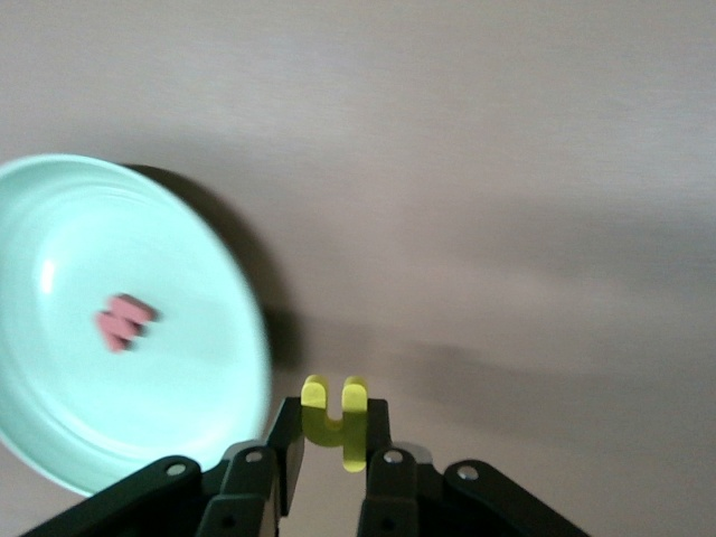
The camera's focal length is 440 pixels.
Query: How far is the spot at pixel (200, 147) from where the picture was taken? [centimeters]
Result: 21.9
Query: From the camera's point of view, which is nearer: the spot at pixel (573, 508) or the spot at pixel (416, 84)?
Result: spot at pixel (416, 84)
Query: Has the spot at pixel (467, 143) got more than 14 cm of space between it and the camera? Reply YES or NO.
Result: YES.
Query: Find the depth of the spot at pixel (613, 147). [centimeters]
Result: 18.3
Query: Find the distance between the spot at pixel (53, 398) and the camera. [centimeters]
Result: 27.1
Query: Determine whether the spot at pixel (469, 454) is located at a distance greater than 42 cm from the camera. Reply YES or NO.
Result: NO.
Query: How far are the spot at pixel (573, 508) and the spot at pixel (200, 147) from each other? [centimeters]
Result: 26.9
